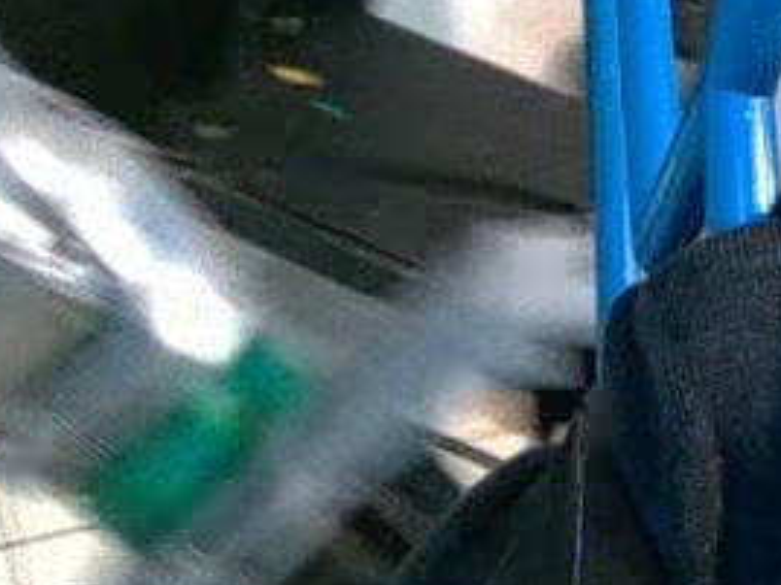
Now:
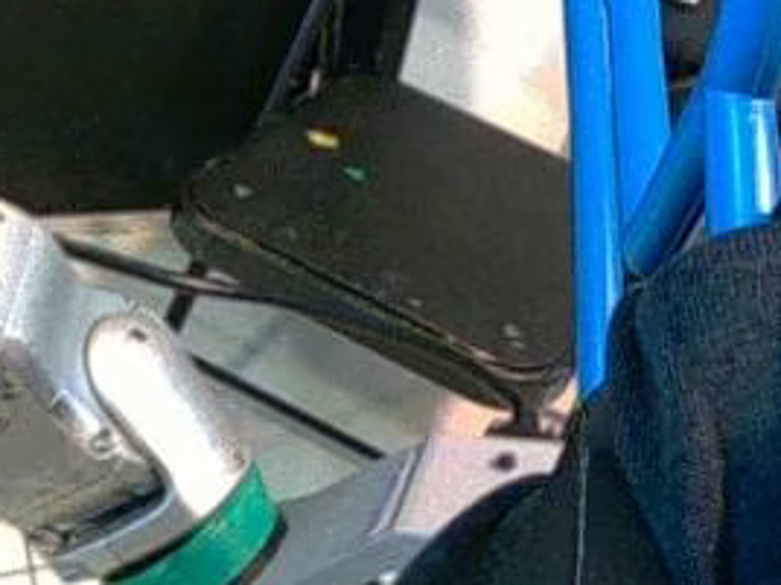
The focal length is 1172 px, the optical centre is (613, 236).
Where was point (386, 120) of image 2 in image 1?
[362, 59]
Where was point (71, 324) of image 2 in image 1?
moved
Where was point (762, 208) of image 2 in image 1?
on the gripper
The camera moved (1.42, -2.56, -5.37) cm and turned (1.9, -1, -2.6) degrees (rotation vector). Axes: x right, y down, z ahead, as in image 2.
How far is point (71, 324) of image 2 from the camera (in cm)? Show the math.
Match in image 1: it moved, so can't triangulate
Depth by eye ≈ 30.9 cm
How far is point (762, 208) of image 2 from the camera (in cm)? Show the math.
Match in image 1: it moves with the camera, so can't triangulate
Depth by eye ≈ 9.8 cm
